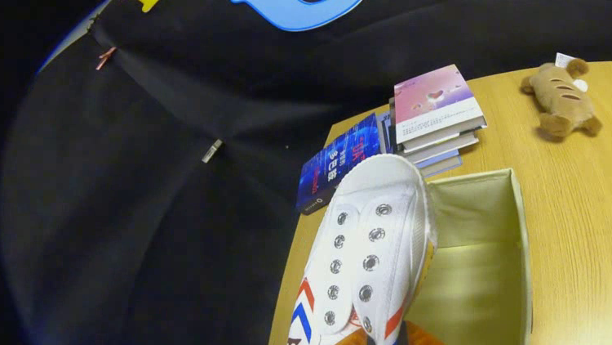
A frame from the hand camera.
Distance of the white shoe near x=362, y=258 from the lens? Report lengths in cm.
14.1 cm
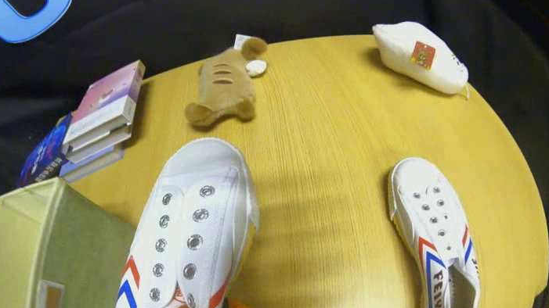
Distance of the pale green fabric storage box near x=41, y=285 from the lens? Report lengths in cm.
12.0 cm
